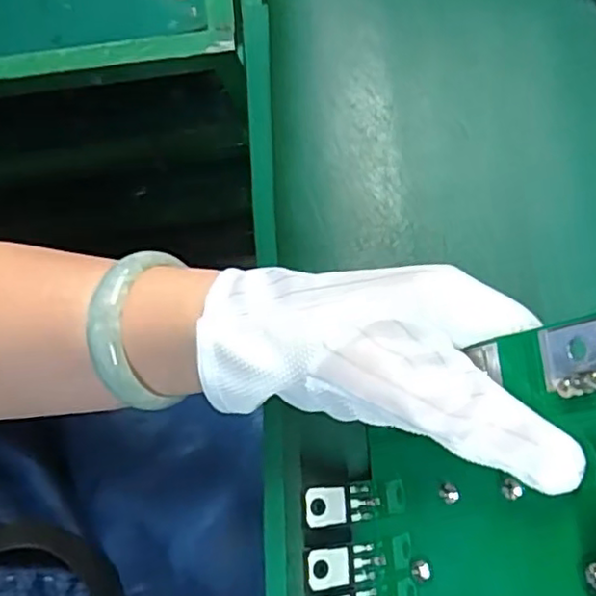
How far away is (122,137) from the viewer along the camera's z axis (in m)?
0.643

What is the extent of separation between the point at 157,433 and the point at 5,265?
0.430 ft

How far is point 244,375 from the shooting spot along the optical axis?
23.8cm

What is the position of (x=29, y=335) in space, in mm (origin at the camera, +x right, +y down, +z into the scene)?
(-113, 17, 293)

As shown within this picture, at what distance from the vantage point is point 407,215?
30.6 cm

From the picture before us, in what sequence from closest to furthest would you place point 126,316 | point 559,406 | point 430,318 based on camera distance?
point 559,406 < point 430,318 < point 126,316

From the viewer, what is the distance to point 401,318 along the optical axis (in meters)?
0.220

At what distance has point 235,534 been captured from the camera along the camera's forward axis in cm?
33.7

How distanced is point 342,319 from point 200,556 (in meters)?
0.185

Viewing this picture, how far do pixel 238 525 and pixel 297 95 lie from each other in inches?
8.75

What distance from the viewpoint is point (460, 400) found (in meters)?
0.204

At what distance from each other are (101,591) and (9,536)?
58mm

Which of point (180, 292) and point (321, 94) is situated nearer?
point (180, 292)

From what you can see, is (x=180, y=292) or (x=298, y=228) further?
(x=298, y=228)

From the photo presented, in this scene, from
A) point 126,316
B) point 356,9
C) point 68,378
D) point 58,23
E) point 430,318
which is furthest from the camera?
point 58,23

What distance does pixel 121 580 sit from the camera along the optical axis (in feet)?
1.179

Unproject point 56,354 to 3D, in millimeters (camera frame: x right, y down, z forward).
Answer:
(-102, 25, 293)

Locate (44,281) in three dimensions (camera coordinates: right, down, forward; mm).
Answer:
(-109, -6, 300)

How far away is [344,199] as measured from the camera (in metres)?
0.309

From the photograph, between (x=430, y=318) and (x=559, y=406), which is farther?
(x=430, y=318)

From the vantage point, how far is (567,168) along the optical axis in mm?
300

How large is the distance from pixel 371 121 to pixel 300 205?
2.17 inches

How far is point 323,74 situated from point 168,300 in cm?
14.5
